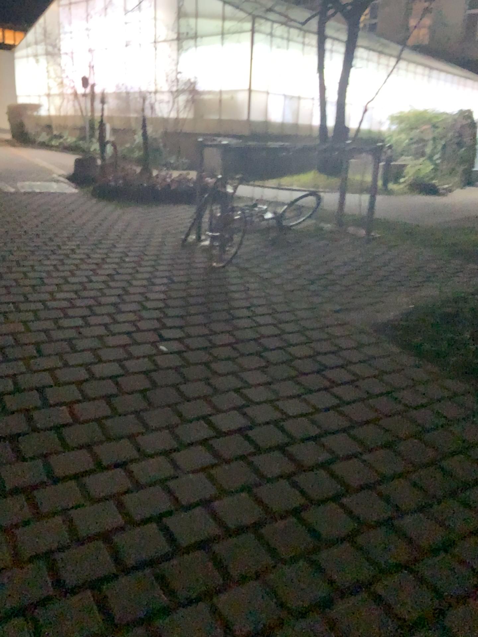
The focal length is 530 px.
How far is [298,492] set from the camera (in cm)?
221

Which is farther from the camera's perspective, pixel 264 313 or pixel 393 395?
pixel 264 313

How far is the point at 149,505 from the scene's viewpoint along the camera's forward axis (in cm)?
207

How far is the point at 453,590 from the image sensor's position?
5.86 feet

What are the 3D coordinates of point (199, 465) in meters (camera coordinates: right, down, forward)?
(-0.17, 0.68, 2.35)

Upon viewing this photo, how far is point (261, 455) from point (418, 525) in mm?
723

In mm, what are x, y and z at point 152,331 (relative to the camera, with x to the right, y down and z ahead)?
(-610, 138, 3768)

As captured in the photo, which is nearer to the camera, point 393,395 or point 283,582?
point 283,582

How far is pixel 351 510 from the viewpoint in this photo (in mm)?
2133

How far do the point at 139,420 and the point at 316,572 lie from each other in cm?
120

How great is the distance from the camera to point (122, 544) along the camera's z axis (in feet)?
6.12

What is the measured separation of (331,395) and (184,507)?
126 cm

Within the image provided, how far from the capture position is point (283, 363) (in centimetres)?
344

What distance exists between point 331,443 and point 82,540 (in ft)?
4.06

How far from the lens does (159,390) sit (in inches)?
118

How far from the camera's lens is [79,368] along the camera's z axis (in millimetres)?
3129

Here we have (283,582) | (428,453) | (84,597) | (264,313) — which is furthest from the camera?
(264,313)

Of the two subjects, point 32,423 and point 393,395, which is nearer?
point 32,423

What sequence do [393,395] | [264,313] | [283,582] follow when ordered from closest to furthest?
[283,582] → [393,395] → [264,313]

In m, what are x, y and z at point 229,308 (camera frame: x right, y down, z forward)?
(-0.07, -0.02, 4.34)

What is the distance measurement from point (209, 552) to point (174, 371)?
1.48 meters

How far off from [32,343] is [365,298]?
2761 mm

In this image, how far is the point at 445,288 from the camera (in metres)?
4.77
